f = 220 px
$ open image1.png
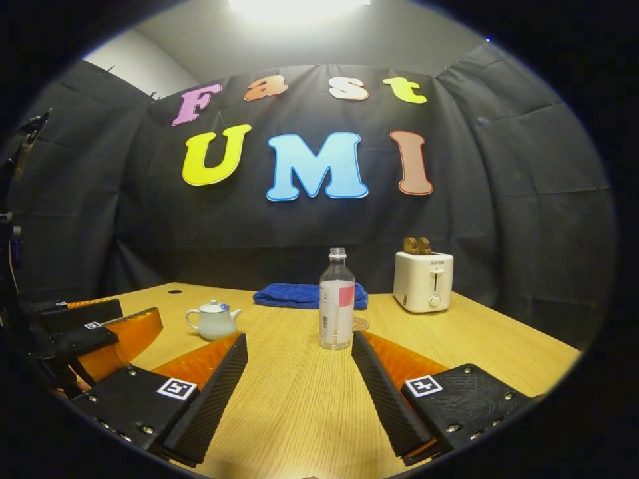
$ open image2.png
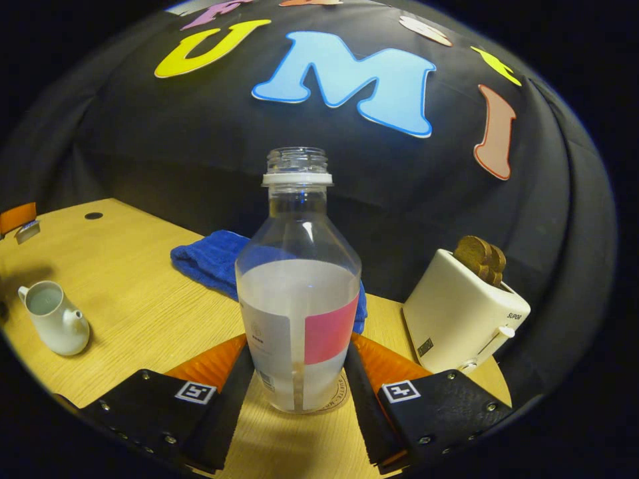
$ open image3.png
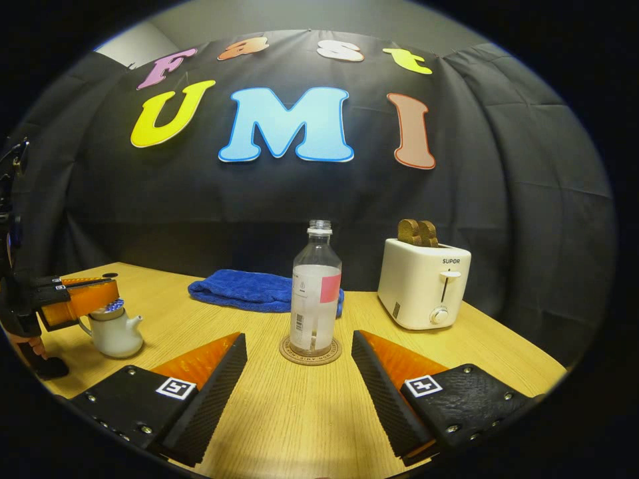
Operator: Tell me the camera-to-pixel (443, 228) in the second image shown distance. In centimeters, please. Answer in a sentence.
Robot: Measured from the camera, pixel (443, 228) in the second image shown is 39.3 centimetres away.
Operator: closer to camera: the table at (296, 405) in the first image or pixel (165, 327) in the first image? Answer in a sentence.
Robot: Of the table at (296, 405) in the first image and pixel (165, 327) in the first image, nearest the camera position is the table at (296, 405) in the first image.
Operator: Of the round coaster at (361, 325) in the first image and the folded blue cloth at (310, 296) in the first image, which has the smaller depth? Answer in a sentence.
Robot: Comparing the round coaster at (361, 325) in the first image and the folded blue cloth at (310, 296) in the first image, the smaller distance from the camera belongs to the round coaster.
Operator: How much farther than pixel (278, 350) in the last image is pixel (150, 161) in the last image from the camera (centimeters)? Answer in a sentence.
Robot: From the camera, pixel (150, 161) in the last image is more distant than pixel (278, 350) in the last image by 21.5 centimetres.
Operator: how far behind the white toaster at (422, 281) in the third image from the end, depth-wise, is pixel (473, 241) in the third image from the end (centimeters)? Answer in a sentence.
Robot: With the white toaster at (422, 281) in the third image from the end set to zero depth, pixel (473, 241) in the third image from the end sits at 24.1 centimetres.
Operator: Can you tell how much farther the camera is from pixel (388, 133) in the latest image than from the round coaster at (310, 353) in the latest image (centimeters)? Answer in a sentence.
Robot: Pixel (388, 133) in the latest image is more remote from the camera than the round coaster at (310, 353) in the latest image by 28.9 centimetres.
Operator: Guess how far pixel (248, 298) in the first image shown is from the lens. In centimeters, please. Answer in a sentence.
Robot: Pixel (248, 298) in the first image shown has a depth from the camera of 62.9 centimetres.
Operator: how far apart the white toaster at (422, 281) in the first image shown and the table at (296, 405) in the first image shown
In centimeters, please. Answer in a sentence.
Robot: Measured point to point, the white toaster at (422, 281) in the first image shown and the table at (296, 405) in the first image shown are 41.6 centimetres apart.
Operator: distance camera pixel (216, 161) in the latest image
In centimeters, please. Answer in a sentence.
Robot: Pixel (216, 161) in the latest image is at a depth of 49.0 centimetres.
